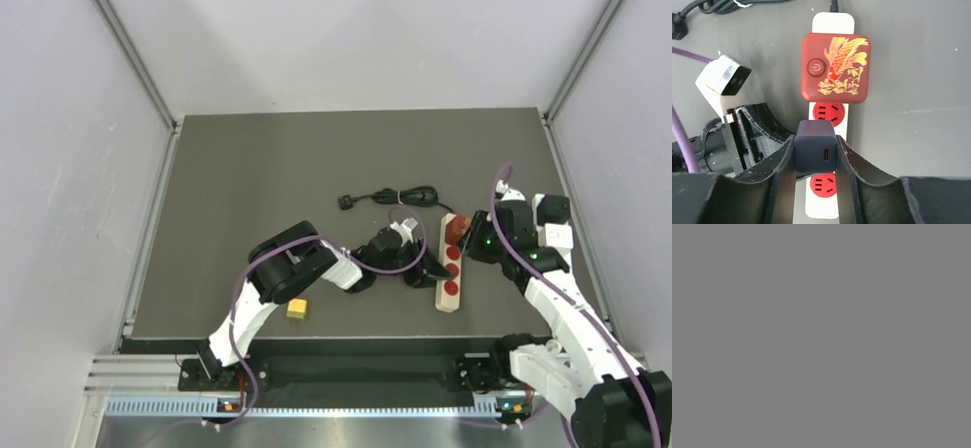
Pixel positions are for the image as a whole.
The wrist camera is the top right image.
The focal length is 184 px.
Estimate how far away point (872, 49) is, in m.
0.224
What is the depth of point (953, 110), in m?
0.206
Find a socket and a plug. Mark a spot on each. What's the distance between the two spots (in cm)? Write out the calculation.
Socket: pixel (831, 21), depth ≈ 19.8 cm
Plug: pixel (815, 149), depth ≈ 10.9 cm
Difference in the image plane ≈ 12.3 cm
Depth difference = 19.8 − 10.9 = 8.9 cm
Total distance = √(difference in the image plane² + depth difference²) = √(12.3² + 8.9²) = 15.2 cm
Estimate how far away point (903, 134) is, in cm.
22.6
